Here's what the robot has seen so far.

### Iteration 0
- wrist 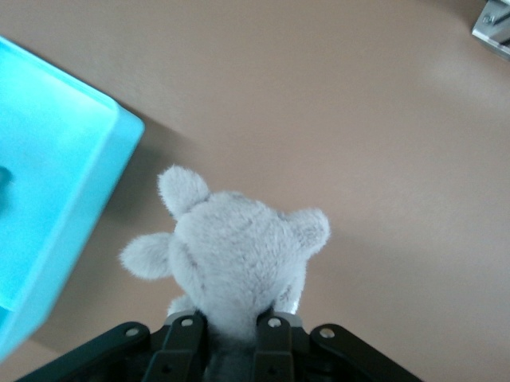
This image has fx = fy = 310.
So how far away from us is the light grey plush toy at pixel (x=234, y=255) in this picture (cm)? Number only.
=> 11.6

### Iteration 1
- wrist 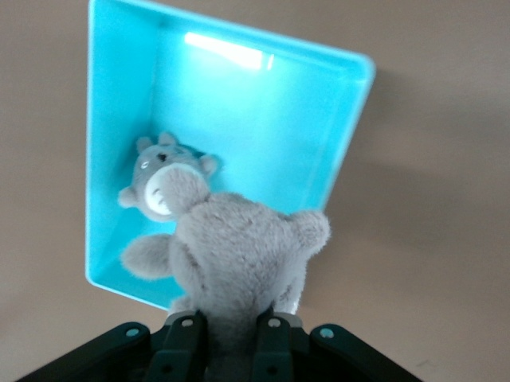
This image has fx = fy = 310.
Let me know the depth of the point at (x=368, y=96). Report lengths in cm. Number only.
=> 33.5
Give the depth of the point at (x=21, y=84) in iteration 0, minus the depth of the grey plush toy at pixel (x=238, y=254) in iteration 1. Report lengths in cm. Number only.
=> 25.3

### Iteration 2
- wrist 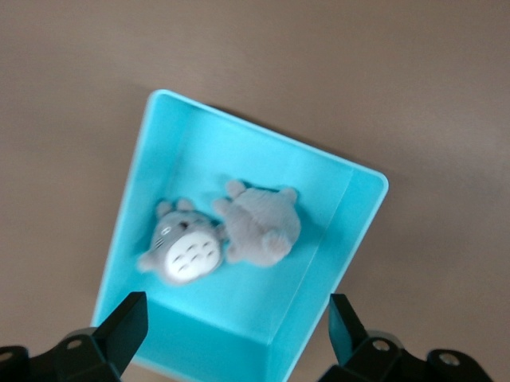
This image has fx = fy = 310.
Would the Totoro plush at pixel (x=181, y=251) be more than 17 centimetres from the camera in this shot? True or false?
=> true
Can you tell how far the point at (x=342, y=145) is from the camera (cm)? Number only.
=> 38.3
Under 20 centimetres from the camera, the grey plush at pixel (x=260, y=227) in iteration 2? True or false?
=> false

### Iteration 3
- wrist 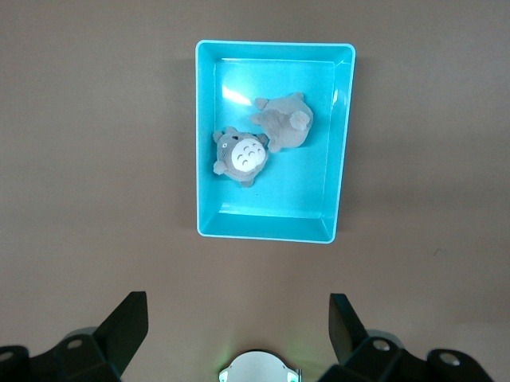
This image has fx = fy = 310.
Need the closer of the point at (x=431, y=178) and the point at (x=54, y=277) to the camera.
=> point at (x=431, y=178)
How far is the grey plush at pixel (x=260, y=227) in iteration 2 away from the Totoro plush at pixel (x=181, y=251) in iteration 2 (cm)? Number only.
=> 9.9
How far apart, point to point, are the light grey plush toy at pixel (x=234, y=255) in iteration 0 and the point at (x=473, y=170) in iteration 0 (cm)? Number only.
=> 40.0
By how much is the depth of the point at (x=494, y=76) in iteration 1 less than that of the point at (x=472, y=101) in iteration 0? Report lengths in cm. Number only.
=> 7.4
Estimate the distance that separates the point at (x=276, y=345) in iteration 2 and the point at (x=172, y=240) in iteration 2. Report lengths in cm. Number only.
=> 21.7
